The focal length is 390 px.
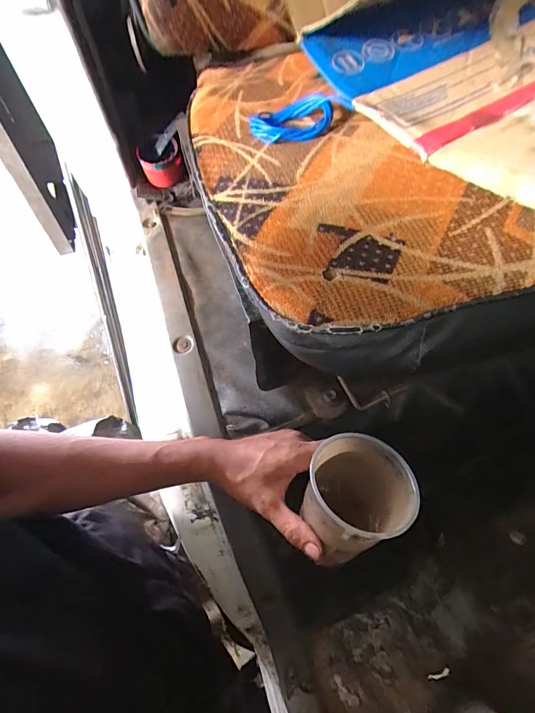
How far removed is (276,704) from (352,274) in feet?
1.98

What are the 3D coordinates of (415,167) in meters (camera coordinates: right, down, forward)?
(0.131, -0.168, 0.344)

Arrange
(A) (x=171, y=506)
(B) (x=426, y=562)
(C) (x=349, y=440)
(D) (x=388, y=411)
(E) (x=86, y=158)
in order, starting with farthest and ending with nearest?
1. (E) (x=86, y=158)
2. (B) (x=426, y=562)
3. (A) (x=171, y=506)
4. (D) (x=388, y=411)
5. (C) (x=349, y=440)

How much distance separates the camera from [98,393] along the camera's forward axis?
1705 mm

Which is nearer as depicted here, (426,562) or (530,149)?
(530,149)

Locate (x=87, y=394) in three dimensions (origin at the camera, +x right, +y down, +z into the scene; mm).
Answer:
(-788, 167, 1699)

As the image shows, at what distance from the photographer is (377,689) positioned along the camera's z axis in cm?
51.0

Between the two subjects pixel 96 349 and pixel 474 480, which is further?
pixel 96 349

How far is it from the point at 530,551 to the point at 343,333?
1.758 feet

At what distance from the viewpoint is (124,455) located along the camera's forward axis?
397 millimetres

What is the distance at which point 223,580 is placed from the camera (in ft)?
1.76

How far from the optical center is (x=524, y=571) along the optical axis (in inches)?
22.37

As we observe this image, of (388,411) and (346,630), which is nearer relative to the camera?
(388,411)

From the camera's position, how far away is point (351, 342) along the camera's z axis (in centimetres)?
28.2

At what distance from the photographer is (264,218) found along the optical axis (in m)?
0.34

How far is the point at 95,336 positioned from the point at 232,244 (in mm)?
1725

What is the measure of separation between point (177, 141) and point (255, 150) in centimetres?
34.9

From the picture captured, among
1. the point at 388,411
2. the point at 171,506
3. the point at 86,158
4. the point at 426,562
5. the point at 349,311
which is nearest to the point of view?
the point at 349,311

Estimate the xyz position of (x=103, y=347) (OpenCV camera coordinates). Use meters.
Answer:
(-0.761, -0.044, 1.812)

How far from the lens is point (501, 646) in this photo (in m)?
0.52

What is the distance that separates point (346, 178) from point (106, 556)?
1.408ft

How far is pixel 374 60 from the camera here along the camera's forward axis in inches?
17.60

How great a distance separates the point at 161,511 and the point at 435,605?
658 mm
